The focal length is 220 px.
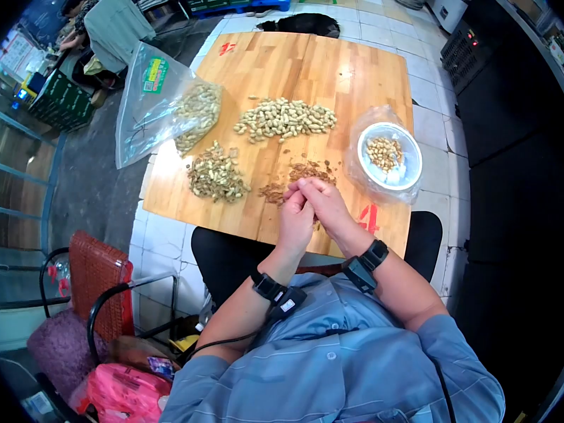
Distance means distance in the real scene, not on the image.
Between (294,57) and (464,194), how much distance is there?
133.3 cm

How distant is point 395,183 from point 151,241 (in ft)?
4.491

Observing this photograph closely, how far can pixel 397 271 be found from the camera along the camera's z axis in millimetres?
331

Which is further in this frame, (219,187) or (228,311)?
(219,187)

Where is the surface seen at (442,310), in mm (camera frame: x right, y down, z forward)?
(284, 177, 277)

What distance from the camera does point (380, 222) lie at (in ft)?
1.725

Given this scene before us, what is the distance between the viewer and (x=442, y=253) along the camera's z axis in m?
1.009

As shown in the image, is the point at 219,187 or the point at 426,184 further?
the point at 426,184

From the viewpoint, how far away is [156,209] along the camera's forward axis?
1.931ft

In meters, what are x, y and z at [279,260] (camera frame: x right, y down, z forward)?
(-0.005, 0.085, 0.373)

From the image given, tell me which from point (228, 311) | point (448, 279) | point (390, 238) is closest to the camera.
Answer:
point (228, 311)

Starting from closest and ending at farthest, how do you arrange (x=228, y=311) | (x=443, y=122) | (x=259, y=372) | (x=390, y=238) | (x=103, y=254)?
(x=259, y=372), (x=228, y=311), (x=390, y=238), (x=103, y=254), (x=443, y=122)

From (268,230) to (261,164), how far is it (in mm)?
176

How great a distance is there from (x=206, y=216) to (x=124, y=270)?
0.526m

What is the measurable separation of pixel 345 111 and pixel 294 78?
205 mm

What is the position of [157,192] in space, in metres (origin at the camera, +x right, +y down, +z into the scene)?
(-0.392, -0.059, 0.602)

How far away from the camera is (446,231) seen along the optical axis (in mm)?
1034

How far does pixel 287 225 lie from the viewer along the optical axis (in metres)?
0.384

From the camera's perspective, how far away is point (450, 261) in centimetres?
98.8

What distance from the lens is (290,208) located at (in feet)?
1.315

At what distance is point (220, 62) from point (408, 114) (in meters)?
0.695

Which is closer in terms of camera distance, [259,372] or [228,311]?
[259,372]

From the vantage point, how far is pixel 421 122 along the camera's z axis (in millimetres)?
1188
